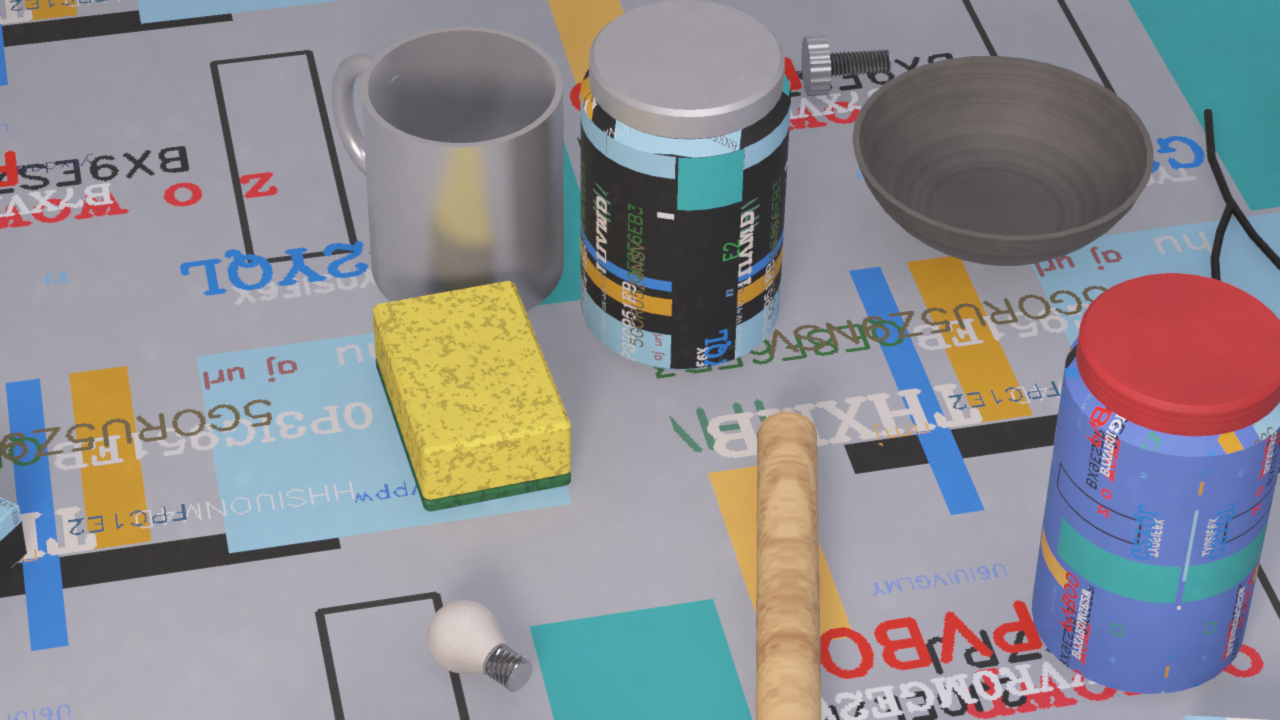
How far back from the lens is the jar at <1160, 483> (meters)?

1.11 metres.

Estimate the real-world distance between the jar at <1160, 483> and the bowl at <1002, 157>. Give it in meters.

0.35 metres.

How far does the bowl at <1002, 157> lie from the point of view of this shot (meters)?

1.43 metres.

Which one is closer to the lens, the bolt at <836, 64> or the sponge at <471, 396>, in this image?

The sponge.

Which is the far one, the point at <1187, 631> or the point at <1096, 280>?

The point at <1096, 280>.

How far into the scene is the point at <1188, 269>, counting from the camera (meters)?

1.38 metres.

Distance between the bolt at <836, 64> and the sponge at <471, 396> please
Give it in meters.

0.31 metres.

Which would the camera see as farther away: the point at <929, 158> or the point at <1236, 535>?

The point at <929, 158>.

